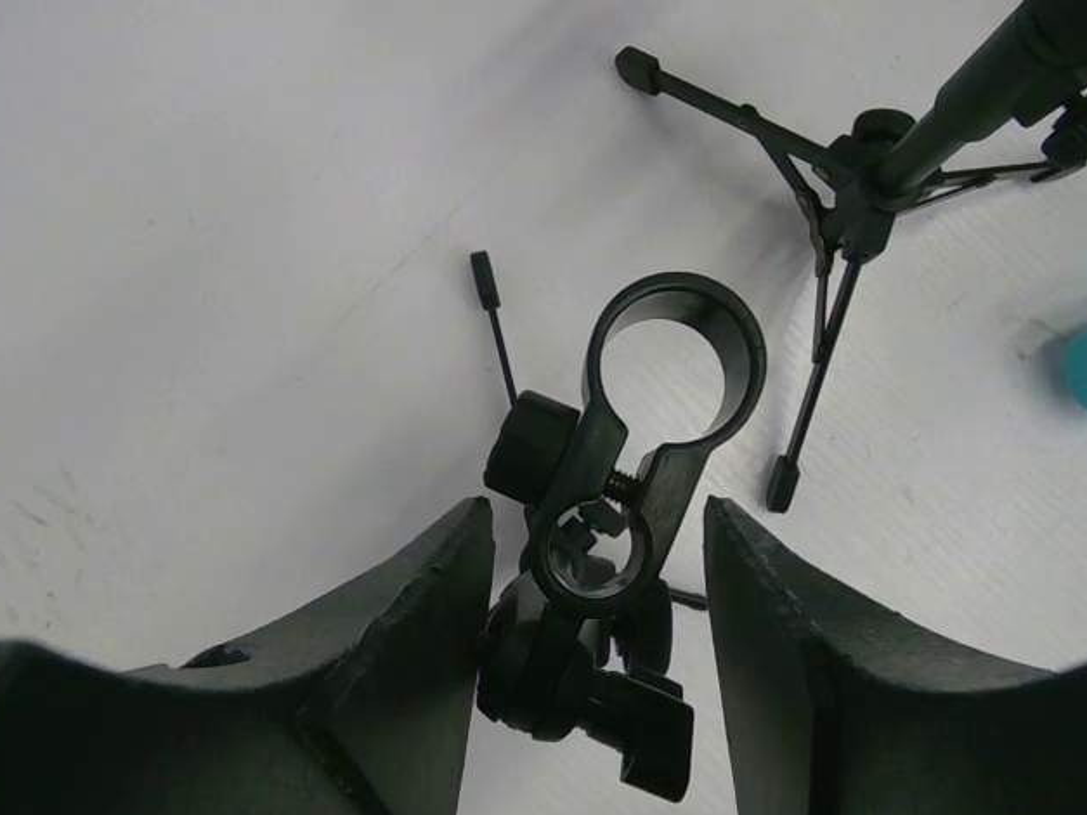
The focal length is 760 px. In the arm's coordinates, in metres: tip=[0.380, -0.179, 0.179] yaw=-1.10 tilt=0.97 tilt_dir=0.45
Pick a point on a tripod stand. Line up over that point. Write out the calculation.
Tripod stand: pixel (1047, 52)
Going straight down, the gripper lands at: (604, 517)
Offset right in the image ≈ 0.094 m
Offset up in the image ≈ 0.098 m
Image right, in the arm's axes = (cos(yaw), sin(yaw)) = (cos(-1.10), sin(-1.10)) = (0.454, -0.891)
Image up, in the arm's axes = (-sin(yaw), cos(yaw)) = (0.891, 0.454)
Move = offset right × image right + offset up × image up = 0.094 × (0.454, -0.891) + 0.098 × (0.891, 0.454) = (0.130, -0.039) m
New position = tip + move = (0.380, -0.179) + (0.130, -0.039) = (0.510, -0.218) m
Distance to move = √(0.130² + (-0.039)²) = 0.136 m
Lined up to begin with (within 0.02 m)? 0.136 ≥ 0.02, so no
